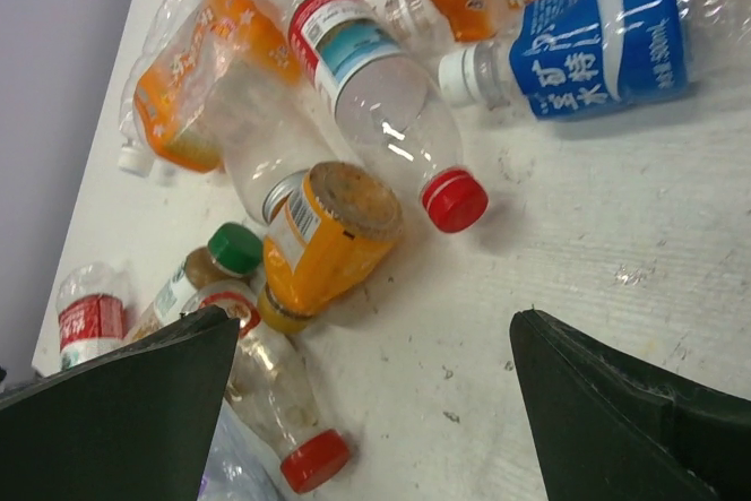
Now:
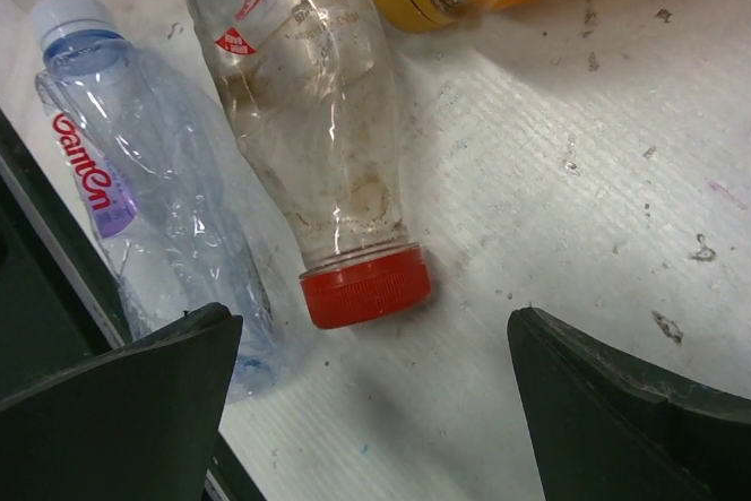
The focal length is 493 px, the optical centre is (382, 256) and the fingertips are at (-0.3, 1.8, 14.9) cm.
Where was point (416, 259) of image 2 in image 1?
[332, 434]
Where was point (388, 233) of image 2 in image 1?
[312, 429]
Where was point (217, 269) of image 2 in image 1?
[254, 490]
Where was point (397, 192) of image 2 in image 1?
[314, 407]
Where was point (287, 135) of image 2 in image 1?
[257, 403]
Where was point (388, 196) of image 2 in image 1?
[305, 412]
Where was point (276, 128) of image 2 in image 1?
[253, 403]
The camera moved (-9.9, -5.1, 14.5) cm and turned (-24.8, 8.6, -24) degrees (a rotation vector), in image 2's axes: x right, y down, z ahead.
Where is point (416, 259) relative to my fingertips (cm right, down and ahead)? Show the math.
In image 1: (332, 434)
Lens distortion: small
Without the rotation = (332, 434) rotated by (24.8, -8.6, 24) degrees = (237, 171)
Parallax in x = 237 - 416 = -179 px
Pixels from centre = 237 - 382 = -145 px
Depth = (focal length * move right - pixels from centre * move ahead) / parallax = (493 * (-9.9) - (-145) * 14.5) / (-179) = (-4880.7 - (-2102.5)) / (-179) = -2778.2 / (-179) = 15.5 cm
Right of the camera = (x - centre x) * depth / focal length = (416 - 382) * 15.5 / 493 = 1.1 cm
Down from the camera = (y - centre y) * depth / focal length = (259 - 256) * 15.5 / 493 = 0.1 cm
Offset = (right, down, depth) - fingertips = (1.1, 0.1, 15.5) - (-0.3, 1.8, 14.9) = (1.4, -1.7, 0.6) cm
Would the fingertips close on that exact spot? no
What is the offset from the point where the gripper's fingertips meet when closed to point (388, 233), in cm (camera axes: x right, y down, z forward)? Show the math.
In image 1: (312, 429)
Lens distortion: small
Without the rotation = (312, 429) rotated by (24.8, -8.6, 24) degrees = (219, 158)
Parallax in x = 219 - 388 = -169 px
Pixels from centre = 219 - 382 = -163 px
Depth = (focal length * move right - pixels from centre * move ahead) / parallax = (493 * (-9.9) - (-163) * 14.5) / (-169) = (-4880.7 - (-2363.5)) / (-169) = -2517.2 / (-169) = 14.9 cm
Right of the camera = (x - centre x) * depth / focal length = (388 - 382) * 14.9 / 493 = 0.2 cm
Down from the camera = (y - centre y) * depth / focal length = (233 - 256) * 14.9 / 493 = -0.7 cm
Offset = (right, down, depth) - fingertips = (0.2, -0.7, 14.9) - (-0.3, 1.8, 14.9) = (0.5, -2.5, 0.0) cm
Would the fingertips close on that exact spot? no
